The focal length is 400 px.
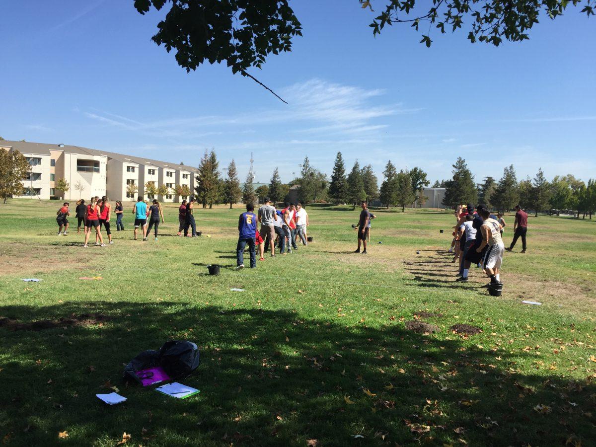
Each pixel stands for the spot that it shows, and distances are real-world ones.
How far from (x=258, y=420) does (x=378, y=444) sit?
1102mm

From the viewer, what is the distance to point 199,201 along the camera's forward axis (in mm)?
68375

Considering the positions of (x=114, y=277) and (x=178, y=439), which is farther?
(x=114, y=277)

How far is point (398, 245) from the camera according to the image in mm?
20672

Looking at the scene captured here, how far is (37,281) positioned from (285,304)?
6.03m

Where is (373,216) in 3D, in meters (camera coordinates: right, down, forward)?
(3.29, -0.29, 17.56)

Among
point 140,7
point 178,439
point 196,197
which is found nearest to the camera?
point 178,439

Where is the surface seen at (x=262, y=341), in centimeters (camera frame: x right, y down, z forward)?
(-50, 168, 574)

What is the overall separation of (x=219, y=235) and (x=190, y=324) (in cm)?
1727

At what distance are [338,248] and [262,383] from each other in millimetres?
14203

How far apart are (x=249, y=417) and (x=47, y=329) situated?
3.90 metres

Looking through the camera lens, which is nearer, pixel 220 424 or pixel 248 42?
pixel 220 424

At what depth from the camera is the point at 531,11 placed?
656 centimetres

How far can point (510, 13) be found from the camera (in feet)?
21.8

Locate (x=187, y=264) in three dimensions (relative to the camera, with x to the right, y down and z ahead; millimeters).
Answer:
(-3467, 1291, 12727)

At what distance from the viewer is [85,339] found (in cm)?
561

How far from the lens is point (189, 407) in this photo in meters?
3.97

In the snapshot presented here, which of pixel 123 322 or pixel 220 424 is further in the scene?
pixel 123 322

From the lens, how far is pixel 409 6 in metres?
6.09

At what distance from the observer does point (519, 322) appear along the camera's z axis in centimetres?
713

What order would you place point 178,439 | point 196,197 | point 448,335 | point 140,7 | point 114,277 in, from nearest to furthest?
point 178,439 < point 140,7 < point 448,335 < point 114,277 < point 196,197

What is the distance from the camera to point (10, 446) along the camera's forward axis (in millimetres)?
3230

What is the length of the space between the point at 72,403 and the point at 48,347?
1.69m
